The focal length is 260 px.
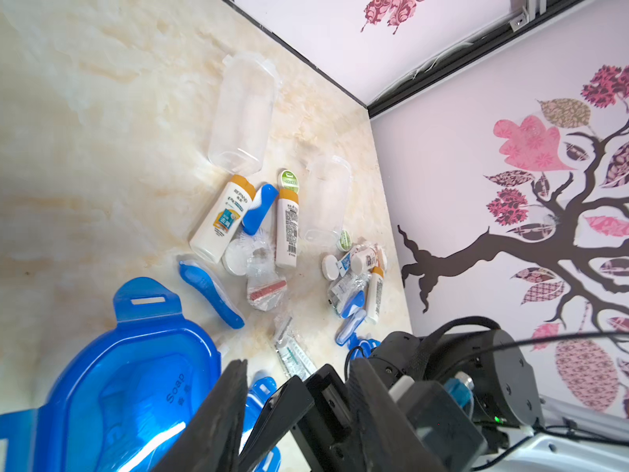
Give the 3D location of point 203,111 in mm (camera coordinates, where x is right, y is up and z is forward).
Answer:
(-157, 164, 354)

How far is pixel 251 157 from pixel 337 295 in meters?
0.285

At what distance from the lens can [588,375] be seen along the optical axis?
62.7cm

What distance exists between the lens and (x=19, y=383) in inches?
7.27

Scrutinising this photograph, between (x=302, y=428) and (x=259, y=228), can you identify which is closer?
(x=302, y=428)

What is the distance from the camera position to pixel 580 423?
0.271 metres

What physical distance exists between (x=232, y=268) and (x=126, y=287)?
203 millimetres

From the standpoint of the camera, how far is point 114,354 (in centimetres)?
12.0

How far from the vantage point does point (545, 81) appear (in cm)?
65.9

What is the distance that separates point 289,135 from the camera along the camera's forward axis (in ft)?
1.661

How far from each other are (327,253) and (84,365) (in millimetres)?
433

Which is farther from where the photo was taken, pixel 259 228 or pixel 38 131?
pixel 259 228

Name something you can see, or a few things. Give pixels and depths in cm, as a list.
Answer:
- wrapped toothbrush [211, 292]: 30.2 cm

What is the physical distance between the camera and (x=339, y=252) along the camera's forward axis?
559mm

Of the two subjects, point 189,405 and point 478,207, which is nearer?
point 189,405

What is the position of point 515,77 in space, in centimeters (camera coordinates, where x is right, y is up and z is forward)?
(50.6, 37.7, 69.3)

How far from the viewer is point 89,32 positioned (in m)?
0.257

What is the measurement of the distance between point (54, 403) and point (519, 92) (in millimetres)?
941
